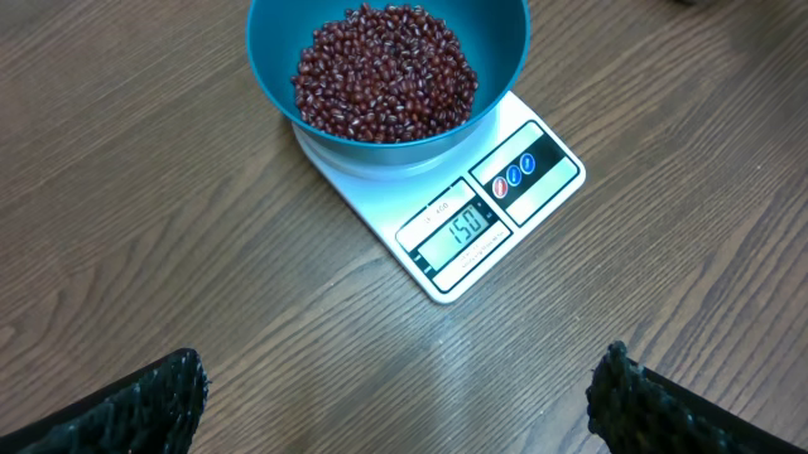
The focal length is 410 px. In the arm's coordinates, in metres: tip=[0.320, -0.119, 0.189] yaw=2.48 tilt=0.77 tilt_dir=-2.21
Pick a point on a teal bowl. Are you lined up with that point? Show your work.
Teal bowl: pixel (489, 23)
Going straight down, the gripper lands at: (409, 366)
Offset right in the picture ~ 0.054 m
Offset up in the picture ~ 0.224 m
Picture right, in the arm's axes = (cos(yaw), sin(yaw)) = (cos(2.48), sin(2.48)) = (-0.789, 0.614)
Picture up, in the arm's axes = (-sin(yaw), cos(yaw)) = (-0.614, -0.789)
Move = offset right * picture right + offset up * picture up = 0.054 * (-0.789, 0.614) + 0.224 * (-0.614, -0.789) = (-0.180, -0.144) m
Target = tip + move = (0.320, -0.119) + (-0.180, -0.144) = (0.140, -0.263) m
Length of the move = sqrt((-0.180)**2 + (-0.144)**2) = 0.231 m
Lined up (within 0.02 m)? 0.231 >= 0.02, so no
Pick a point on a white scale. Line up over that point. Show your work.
White scale: pixel (452, 207)
Going straight down, the gripper lands at: (409, 366)
Offset right in the picture ~ 0.030 m
Offset up in the picture ~ 0.108 m
Picture right, in the arm's axes = (cos(yaw), sin(yaw)) = (cos(2.48), sin(2.48)) = (-0.789, 0.614)
Picture up, in the arm's axes = (-sin(yaw), cos(yaw)) = (-0.614, -0.789)
Move = offset right * picture right + offset up * picture up = 0.030 * (-0.789, 0.614) + 0.108 * (-0.614, -0.789) = (-0.090, -0.067) m
Target = tip + move = (0.320, -0.119) + (-0.090, -0.067) = (0.230, -0.186) m
Length of the move = sqrt((-0.090)**2 + (-0.067)**2) = 0.112 m
Lined up to begin with (within 0.02 m)? 0.112 >= 0.02, so no
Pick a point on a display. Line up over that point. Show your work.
Display: pixel (458, 232)
Going straight down, the gripper lands at: (409, 366)
Offset right in the picture ~ 0.034 m
Offset up in the picture ~ 0.091 m
Picture right, in the arm's axes = (cos(yaw), sin(yaw)) = (cos(2.48), sin(2.48)) = (-0.789, 0.614)
Picture up, in the arm's axes = (-sin(yaw), cos(yaw)) = (-0.614, -0.789)
Move = offset right * picture right + offset up * picture up = 0.034 * (-0.789, 0.614) + 0.091 * (-0.614, -0.789) = (-0.083, -0.051) m
Target = tip + move = (0.320, -0.119) + (-0.083, -0.051) = (0.237, -0.170) m
Length of the move = sqrt((-0.083)**2 + (-0.051)**2) = 0.097 m
Lined up to begin with (within 0.02 m)? 0.097 >= 0.02, so no
